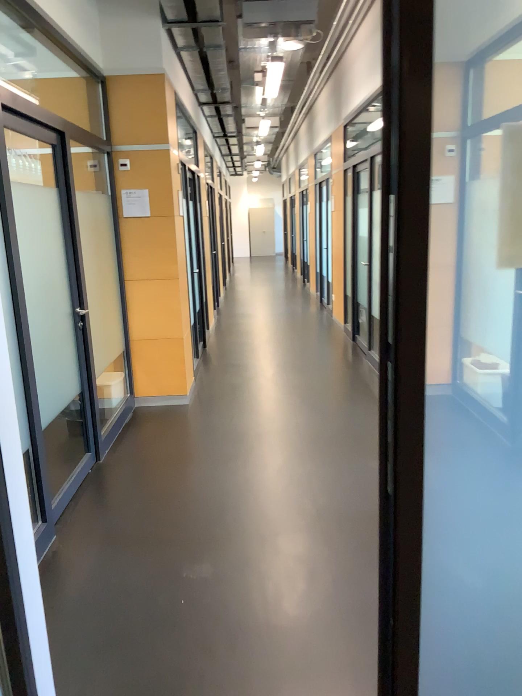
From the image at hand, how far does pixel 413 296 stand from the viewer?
4.05 ft

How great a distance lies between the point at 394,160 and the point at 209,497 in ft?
8.20

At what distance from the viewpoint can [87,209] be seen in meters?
4.75

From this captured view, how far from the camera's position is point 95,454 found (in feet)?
12.2

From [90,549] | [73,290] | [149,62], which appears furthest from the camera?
[149,62]

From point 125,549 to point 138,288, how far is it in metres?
2.45

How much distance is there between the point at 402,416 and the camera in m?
1.30

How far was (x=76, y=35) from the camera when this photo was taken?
3895 millimetres

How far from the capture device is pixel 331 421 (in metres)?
4.40

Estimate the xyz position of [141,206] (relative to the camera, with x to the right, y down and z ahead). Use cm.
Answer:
(-94, -106, 459)

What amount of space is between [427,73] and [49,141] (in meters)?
2.39

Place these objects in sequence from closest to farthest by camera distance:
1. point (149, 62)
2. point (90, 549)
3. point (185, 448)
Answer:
point (90, 549) → point (185, 448) → point (149, 62)

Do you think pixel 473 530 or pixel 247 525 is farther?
pixel 247 525

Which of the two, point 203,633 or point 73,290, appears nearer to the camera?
point 203,633

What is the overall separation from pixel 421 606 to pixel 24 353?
6.30 ft

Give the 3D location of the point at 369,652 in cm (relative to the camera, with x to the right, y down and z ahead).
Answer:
(39, 111, 206)

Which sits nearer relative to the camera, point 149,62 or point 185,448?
point 185,448

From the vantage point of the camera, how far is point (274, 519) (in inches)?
118

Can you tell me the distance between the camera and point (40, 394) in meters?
4.01

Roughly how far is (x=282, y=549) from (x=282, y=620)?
493mm

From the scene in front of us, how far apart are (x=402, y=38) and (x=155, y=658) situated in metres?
2.08

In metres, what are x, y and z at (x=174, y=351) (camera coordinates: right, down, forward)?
(-0.73, 0.09, 4.88)

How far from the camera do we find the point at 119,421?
15.0 ft
